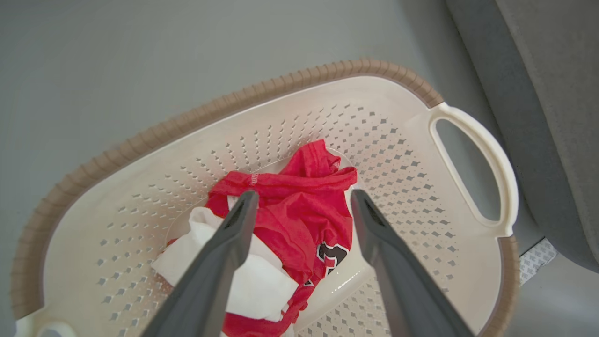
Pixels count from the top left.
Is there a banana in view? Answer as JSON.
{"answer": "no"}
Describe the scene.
A pale plastic basket with a tan rim sits on a grey floor, holding crumpled red and white fabric. Two dark gripper fingers reach in from the bottom of the view. A grey object stands at the right, with a small white patterned item on the floor near it.
Along the viewing direction, how far away is the point near (299, 215) (centimeters)? A rough figure will do.
Roughly 22 centimeters
Distance from camera: which is greater, pixel (288, 285) or pixel (536, 169)?
Pixel (536, 169)
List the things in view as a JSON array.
["pale plastic basket", "red fabric", "white fabric", "gripper fingers", "grey object at right", "white patterned item", "grey floor"]
